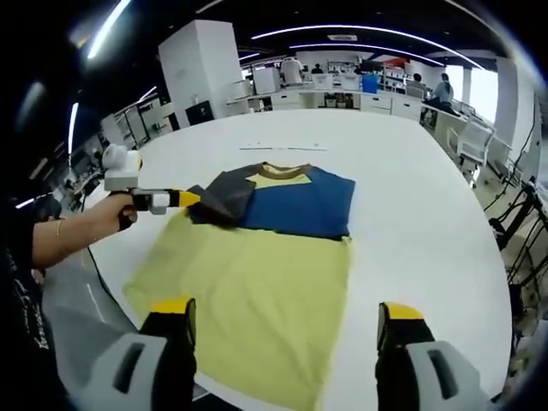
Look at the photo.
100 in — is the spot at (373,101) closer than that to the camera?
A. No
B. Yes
B.
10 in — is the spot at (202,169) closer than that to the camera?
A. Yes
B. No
B.
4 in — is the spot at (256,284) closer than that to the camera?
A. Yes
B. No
B.
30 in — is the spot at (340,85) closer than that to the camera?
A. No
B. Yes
A.
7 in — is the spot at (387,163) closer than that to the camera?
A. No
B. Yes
A.
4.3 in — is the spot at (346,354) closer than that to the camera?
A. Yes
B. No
B.
